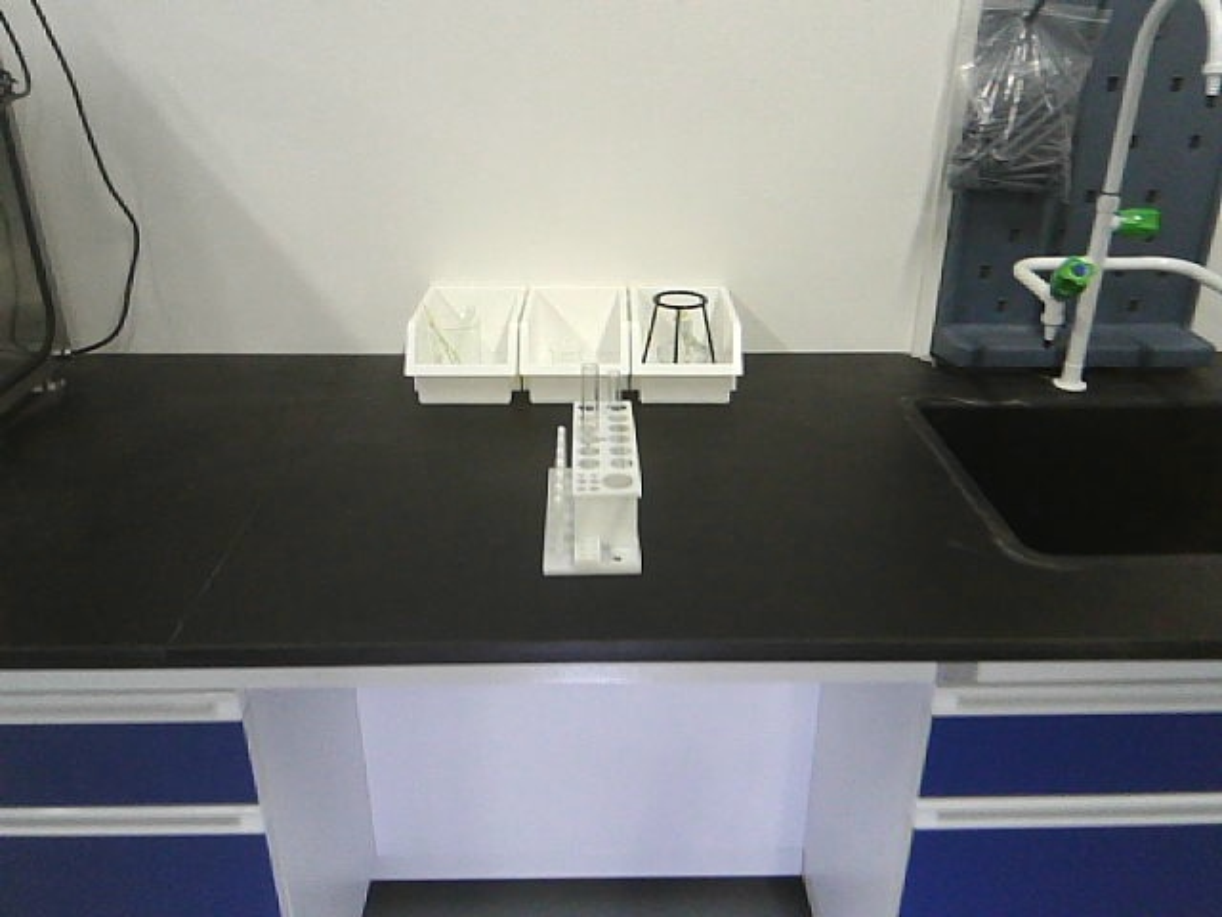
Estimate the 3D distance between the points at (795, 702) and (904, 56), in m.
0.974
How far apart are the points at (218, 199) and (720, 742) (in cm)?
114.9
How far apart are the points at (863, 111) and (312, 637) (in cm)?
109.0
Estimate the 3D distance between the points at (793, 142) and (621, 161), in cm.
26.1
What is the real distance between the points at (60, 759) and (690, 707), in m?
0.817
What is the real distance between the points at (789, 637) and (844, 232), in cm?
79.5
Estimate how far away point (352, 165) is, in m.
1.448
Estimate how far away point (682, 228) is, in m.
1.474
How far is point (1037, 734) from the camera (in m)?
0.985
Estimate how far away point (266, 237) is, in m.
1.492
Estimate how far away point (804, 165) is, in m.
1.435
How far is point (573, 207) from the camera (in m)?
1.458
